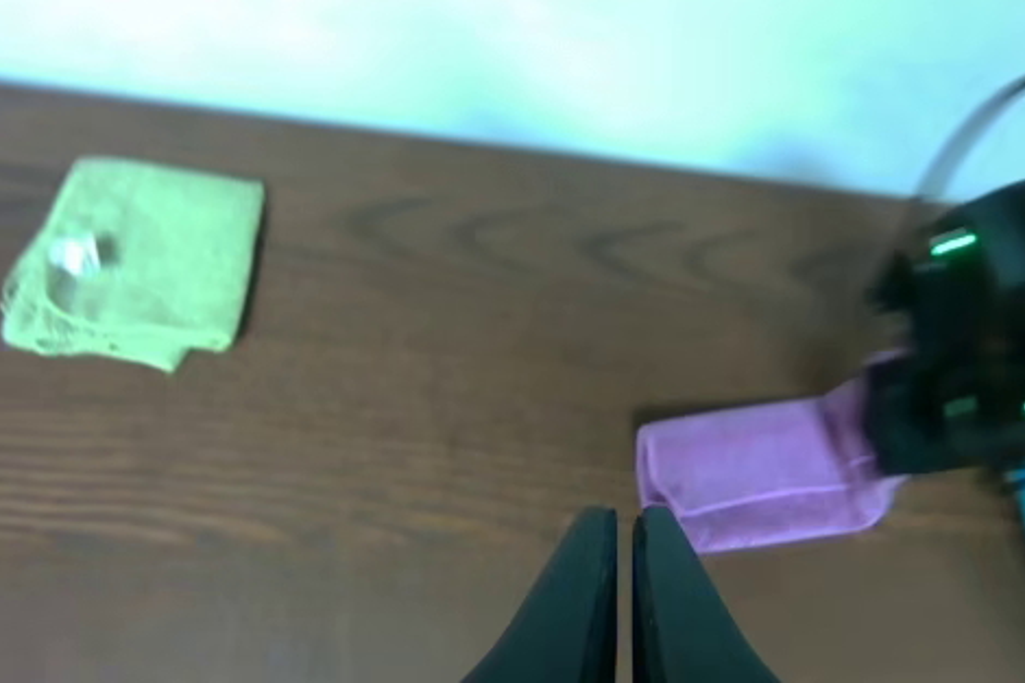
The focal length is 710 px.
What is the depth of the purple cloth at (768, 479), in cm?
54.3
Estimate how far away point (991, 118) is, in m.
0.684
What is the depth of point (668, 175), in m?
0.691
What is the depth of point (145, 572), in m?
0.427
